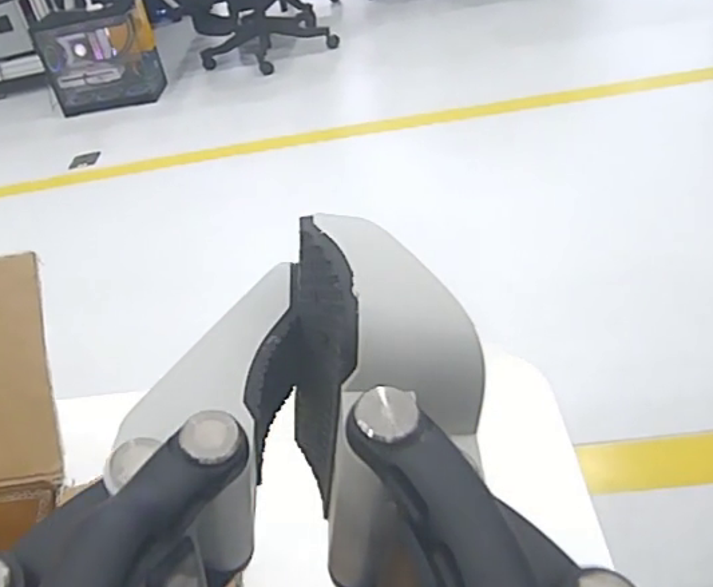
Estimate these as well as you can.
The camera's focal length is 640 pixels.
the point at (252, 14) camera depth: 2.878 meters
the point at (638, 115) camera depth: 2.040 meters
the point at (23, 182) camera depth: 2.364 meters
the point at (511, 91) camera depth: 2.299 meters
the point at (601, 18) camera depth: 2.699 meters
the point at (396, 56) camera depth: 2.703 meters
